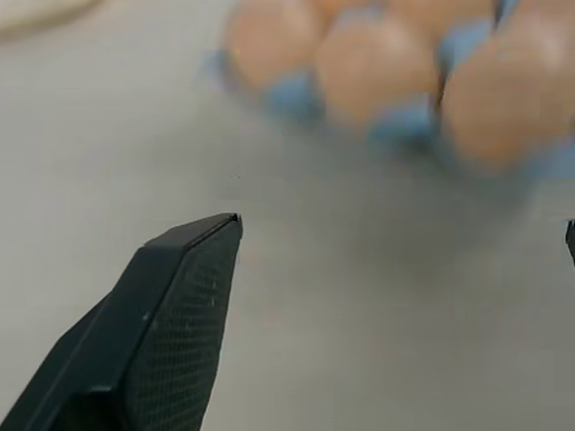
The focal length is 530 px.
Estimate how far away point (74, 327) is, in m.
0.063
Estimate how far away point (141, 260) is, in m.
0.072
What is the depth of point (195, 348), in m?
0.075
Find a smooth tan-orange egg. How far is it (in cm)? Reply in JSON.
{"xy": [375, 66], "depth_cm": 15.7}
